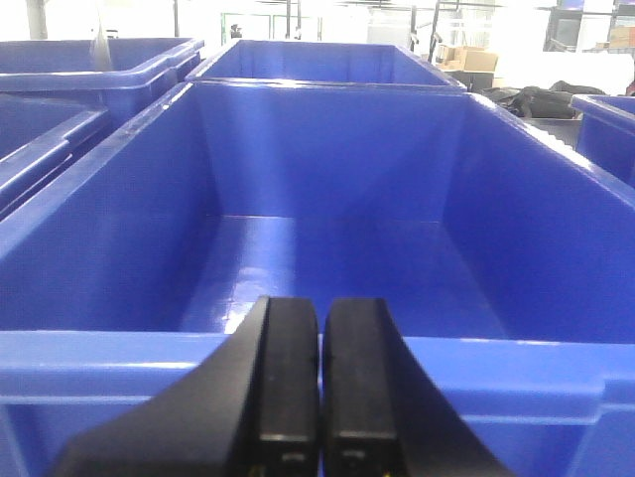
Which has the larger depth value, pixel (561, 398) or the deep bin @ (317, 288)? Return JSON.
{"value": "deep bin @ (317, 288)"}

Which has the larger depth value, pixel (579, 194) or pixel (270, 308)? Return JSON.
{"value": "pixel (579, 194)"}

Which has the larger depth value, pixel (240, 156) or pixel (341, 324)? Return JSON.
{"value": "pixel (240, 156)"}

Which has the larger depth value, pixel (253, 363) or pixel (395, 280)? Return JSON.
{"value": "pixel (395, 280)"}

Give the 3D distance separating the deep bin @ (317, 288) and pixel (341, 324). I need it in millimeters. Return JSON.
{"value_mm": 381}

